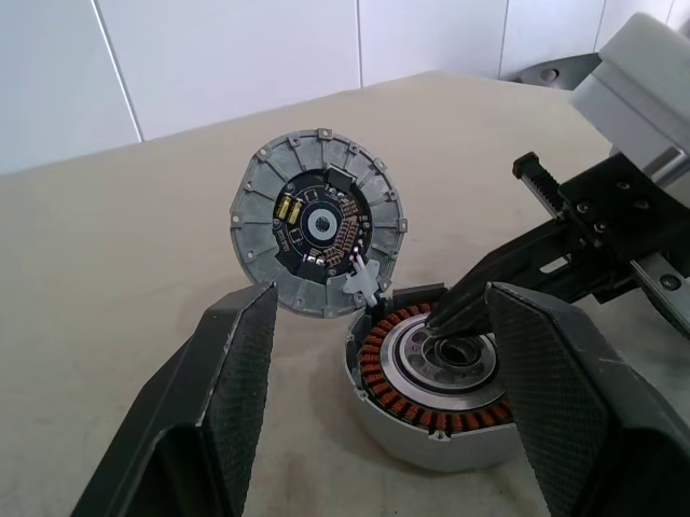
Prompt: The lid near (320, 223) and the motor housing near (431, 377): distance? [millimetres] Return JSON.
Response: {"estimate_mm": 78}

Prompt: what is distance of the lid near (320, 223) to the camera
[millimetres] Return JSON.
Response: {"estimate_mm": 181}

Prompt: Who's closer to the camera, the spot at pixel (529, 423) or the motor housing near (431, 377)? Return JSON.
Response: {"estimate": "spot at pixel (529, 423)"}

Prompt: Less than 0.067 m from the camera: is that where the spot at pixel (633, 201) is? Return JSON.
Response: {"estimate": false}

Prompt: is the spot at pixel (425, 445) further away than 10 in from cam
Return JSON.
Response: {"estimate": false}

